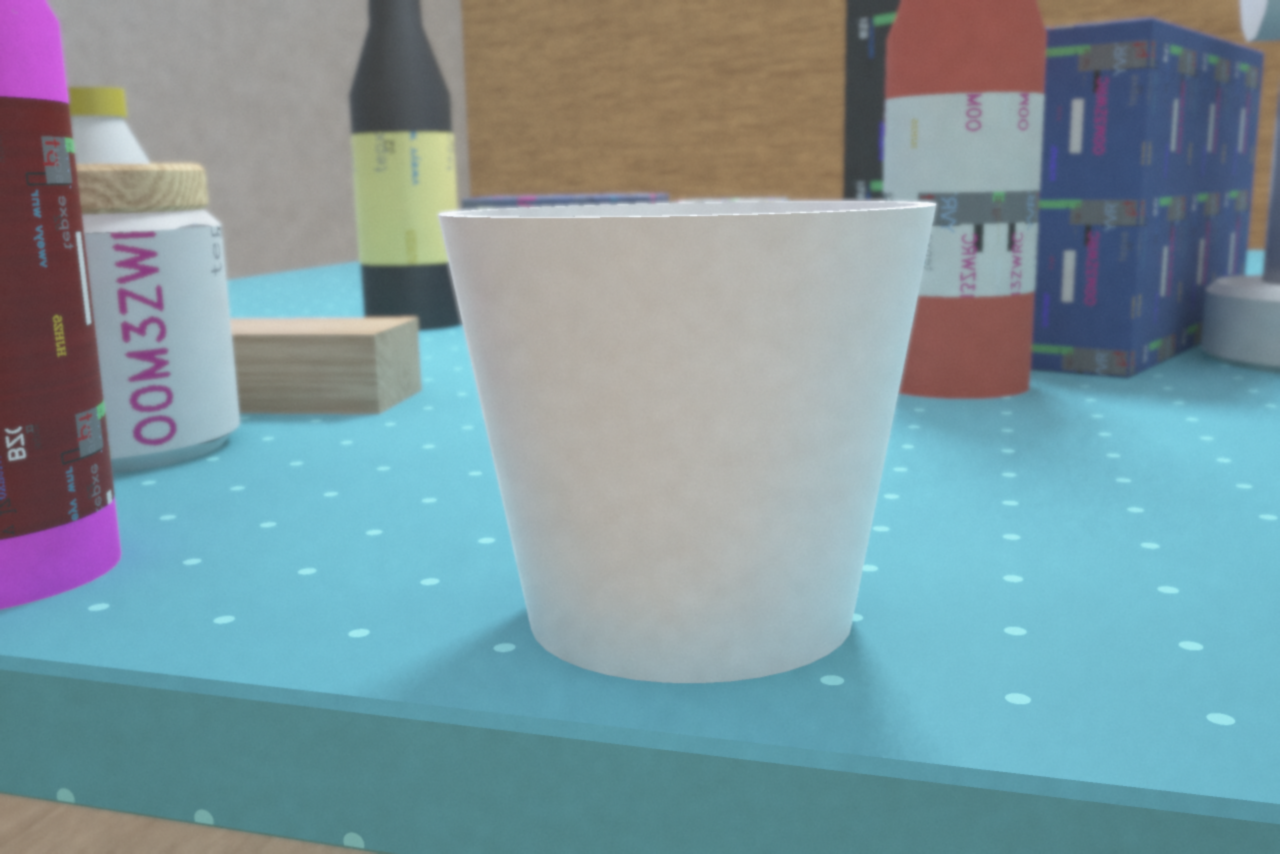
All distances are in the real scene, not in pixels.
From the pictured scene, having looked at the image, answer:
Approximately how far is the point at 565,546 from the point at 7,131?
0.146 meters

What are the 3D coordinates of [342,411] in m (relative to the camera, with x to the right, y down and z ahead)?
(-0.115, -0.006, 0.455)

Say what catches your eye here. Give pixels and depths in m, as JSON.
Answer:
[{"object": "cup", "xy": [689, 418], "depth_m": 0.189}]

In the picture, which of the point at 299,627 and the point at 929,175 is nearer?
the point at 299,627

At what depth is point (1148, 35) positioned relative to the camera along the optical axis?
46.6cm

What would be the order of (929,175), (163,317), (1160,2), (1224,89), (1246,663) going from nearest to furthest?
(1246,663) < (163,317) < (929,175) < (1224,89) < (1160,2)

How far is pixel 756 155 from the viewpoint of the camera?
150.16 inches

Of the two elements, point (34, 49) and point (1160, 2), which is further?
point (1160, 2)

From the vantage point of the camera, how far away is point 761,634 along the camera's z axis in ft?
0.675

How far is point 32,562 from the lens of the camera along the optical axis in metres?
0.254

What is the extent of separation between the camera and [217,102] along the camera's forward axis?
151.94 inches

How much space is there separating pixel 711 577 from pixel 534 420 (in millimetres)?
40

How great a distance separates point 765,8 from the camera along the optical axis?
3699 millimetres

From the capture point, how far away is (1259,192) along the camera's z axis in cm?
288.8

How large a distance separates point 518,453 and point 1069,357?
1.204 feet

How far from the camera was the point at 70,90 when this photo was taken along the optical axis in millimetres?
541

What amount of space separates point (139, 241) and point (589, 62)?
159.17 inches

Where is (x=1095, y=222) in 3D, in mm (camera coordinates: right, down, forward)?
(190, -85, 492)
